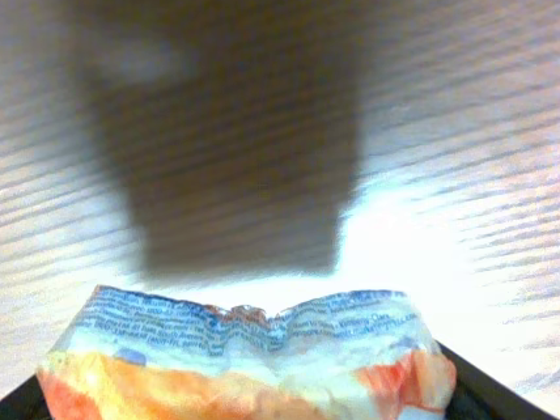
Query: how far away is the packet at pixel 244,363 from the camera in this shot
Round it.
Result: approximately 7cm
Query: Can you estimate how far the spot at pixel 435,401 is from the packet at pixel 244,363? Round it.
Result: approximately 3cm
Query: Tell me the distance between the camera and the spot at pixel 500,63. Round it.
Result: approximately 10cm
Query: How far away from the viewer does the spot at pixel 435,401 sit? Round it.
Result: approximately 7cm
